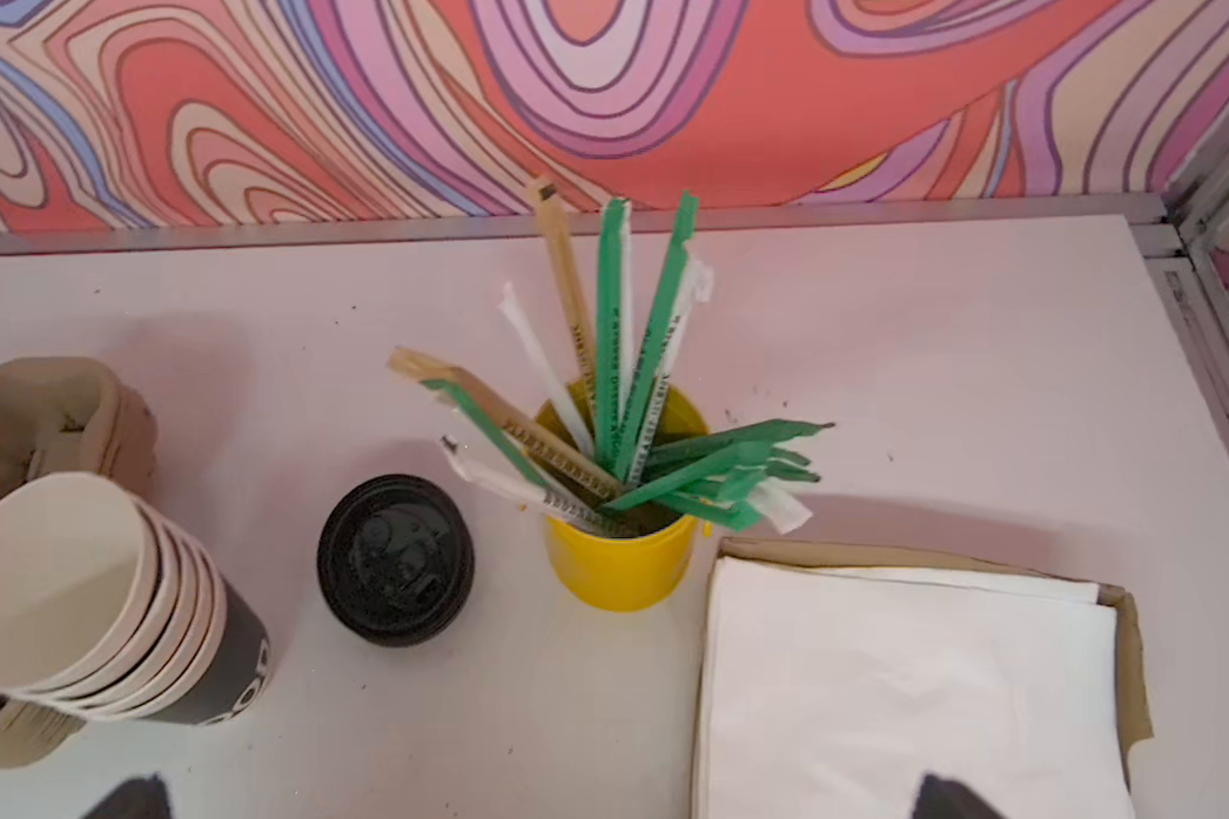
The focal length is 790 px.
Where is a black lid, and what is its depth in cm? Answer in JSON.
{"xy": [396, 559], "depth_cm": 48.6}
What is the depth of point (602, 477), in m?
0.427
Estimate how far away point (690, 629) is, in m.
0.476
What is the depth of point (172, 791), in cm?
45.8
